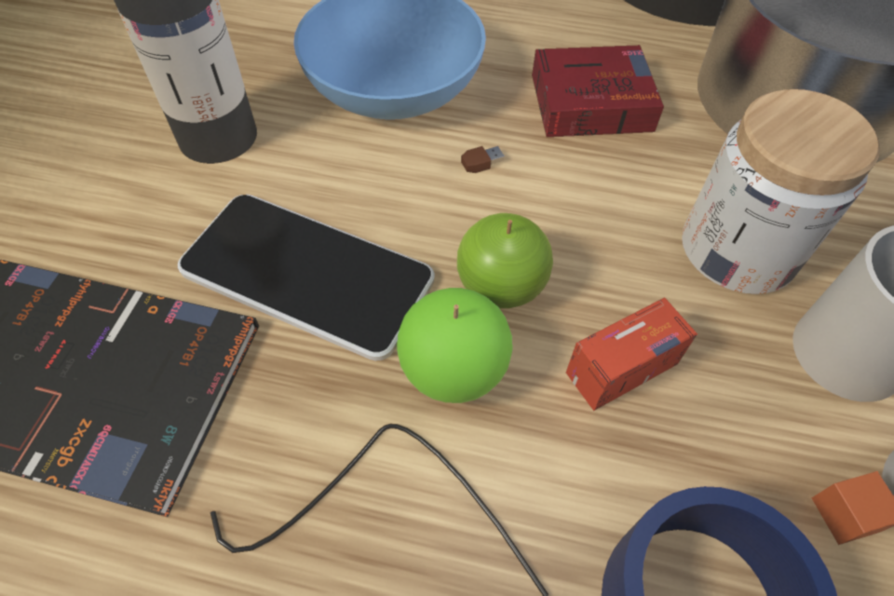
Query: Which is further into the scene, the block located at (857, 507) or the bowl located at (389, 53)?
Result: bowl
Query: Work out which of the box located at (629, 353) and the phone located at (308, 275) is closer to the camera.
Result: box
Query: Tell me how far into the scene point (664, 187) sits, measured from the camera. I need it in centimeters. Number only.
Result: 48.1
